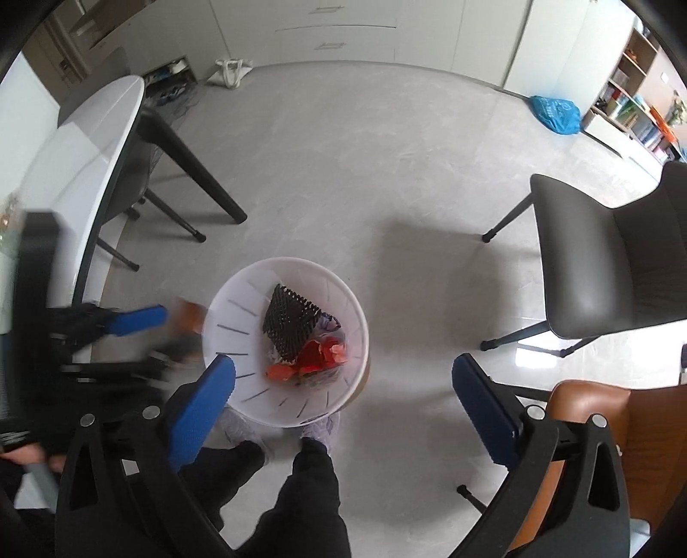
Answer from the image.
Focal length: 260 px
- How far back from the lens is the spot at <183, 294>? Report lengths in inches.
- 38.0 in
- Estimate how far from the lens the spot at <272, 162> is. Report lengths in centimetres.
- 114.5 cm
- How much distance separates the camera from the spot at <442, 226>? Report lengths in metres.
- 0.991 m
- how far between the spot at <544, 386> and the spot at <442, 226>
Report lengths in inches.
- 30.9 in
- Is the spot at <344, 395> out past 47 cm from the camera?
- No
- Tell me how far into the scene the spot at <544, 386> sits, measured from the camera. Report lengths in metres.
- 0.775 m
